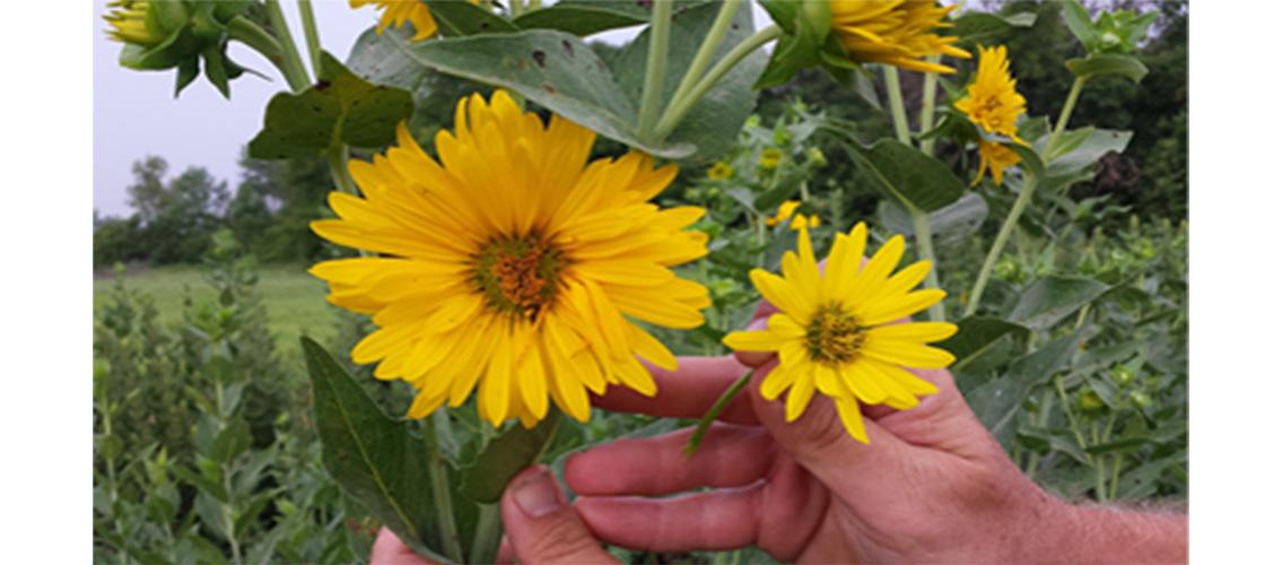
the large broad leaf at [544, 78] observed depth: 44.8 centimetres
